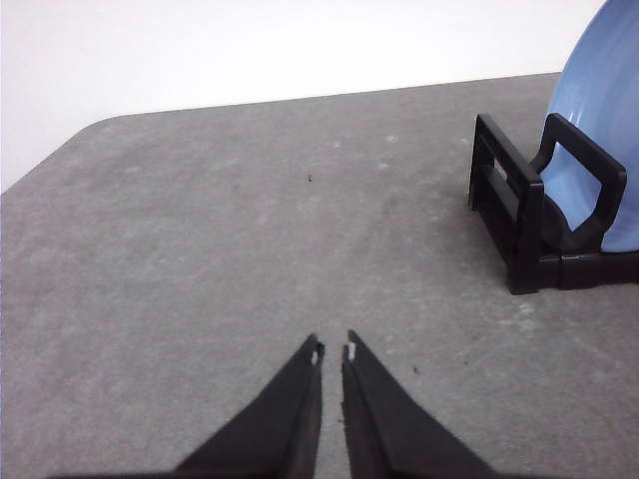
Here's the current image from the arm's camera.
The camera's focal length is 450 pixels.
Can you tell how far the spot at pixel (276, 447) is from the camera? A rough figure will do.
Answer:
Roughly 7 centimeters from the viewpoint.
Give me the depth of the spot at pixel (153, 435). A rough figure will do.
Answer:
That's 24 centimeters.
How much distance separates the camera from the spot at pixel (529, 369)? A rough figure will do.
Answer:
25 centimeters from the camera.
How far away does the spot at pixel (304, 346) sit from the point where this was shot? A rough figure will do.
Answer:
Its depth is about 11 centimeters.
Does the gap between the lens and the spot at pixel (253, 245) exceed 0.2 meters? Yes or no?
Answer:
yes
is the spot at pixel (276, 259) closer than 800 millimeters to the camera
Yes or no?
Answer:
yes
